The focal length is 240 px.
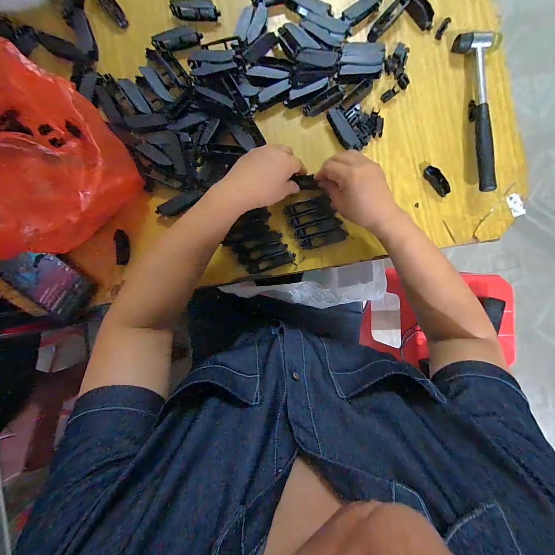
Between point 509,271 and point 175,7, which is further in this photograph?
point 509,271

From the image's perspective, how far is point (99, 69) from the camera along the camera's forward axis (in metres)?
0.367

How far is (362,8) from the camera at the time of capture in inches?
14.50

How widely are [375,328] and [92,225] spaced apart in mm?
1205

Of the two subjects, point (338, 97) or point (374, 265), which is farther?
point (374, 265)

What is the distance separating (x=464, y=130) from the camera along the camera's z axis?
374 mm

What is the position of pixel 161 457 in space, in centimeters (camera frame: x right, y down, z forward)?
(-8.7, 13.5, 17.7)

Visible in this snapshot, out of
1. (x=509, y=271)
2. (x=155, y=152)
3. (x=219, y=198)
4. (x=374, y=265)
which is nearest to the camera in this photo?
(x=219, y=198)

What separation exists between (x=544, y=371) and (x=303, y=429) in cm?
161.9

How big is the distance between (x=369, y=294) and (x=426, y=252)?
0.227 m

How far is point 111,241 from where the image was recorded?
35.0cm

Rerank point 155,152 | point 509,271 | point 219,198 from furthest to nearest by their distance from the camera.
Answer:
1. point 509,271
2. point 155,152
3. point 219,198

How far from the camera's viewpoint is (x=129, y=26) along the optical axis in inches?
14.79

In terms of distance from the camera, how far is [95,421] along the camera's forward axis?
0.573 ft

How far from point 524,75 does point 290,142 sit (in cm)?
159.0

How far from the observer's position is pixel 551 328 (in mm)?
1124

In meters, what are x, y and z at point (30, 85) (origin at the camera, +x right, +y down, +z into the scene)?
(-0.305, -0.237, 0.292)

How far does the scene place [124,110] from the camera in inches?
14.05

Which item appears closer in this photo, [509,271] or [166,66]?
[166,66]

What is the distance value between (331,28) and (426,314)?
0.452 m

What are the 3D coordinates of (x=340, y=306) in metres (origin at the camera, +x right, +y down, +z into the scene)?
(0.157, 0.072, 0.585)

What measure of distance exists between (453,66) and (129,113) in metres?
0.510

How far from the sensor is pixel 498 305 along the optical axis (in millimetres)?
612
